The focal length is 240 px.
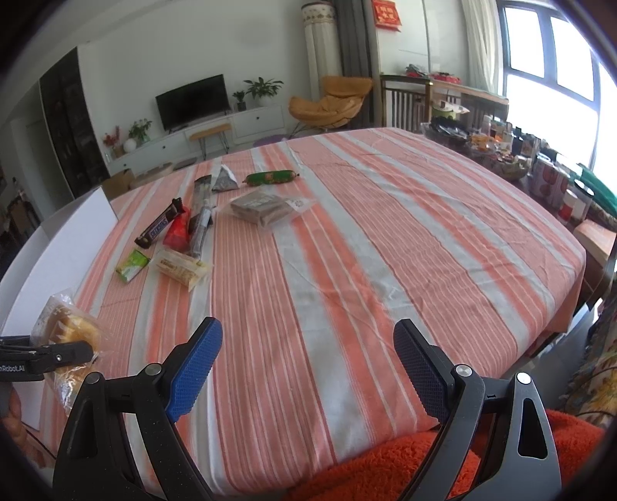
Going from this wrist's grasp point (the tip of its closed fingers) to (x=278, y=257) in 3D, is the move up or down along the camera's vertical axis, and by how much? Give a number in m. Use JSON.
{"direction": "up", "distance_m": 0.034}

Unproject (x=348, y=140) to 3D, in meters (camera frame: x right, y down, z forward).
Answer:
(0.122, -0.326, 0.611)

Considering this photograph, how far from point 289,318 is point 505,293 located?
0.786ft

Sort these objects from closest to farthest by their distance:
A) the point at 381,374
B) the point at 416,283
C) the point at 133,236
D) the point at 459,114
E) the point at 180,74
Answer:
the point at 381,374 → the point at 416,283 → the point at 133,236 → the point at 459,114 → the point at 180,74

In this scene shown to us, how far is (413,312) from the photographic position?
20.1 centimetres

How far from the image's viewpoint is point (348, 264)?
25.9 centimetres

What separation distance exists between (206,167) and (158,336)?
509mm

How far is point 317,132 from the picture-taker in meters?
2.342

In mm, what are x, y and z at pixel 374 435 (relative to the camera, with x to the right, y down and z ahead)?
(49, 128, 128)

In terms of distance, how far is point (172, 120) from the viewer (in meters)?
2.279

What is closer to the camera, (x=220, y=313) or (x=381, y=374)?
(x=381, y=374)

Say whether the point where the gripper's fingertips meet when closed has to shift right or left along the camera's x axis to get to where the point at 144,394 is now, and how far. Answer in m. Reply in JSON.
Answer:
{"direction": "left", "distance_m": 0.052}

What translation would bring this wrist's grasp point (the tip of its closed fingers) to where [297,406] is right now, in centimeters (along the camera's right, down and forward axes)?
(-0.7, 7.7, 2.4)

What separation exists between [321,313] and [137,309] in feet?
0.745

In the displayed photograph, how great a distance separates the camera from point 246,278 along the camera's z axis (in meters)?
0.260

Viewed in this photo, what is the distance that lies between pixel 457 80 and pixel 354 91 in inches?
53.38

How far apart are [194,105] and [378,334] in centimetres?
315.7

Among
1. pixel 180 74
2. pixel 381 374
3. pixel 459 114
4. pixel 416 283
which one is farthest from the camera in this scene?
pixel 180 74

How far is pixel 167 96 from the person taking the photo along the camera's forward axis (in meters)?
2.064

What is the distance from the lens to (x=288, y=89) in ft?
8.097

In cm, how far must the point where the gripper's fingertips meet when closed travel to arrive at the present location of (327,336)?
7.8

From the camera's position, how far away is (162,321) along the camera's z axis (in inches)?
8.80

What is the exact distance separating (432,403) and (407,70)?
9.424ft

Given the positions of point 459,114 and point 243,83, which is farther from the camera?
point 243,83

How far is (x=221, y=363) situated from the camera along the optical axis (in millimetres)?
185

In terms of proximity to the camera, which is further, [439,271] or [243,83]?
[243,83]

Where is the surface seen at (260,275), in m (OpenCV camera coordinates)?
(-0.049, 0.022, 0.261)
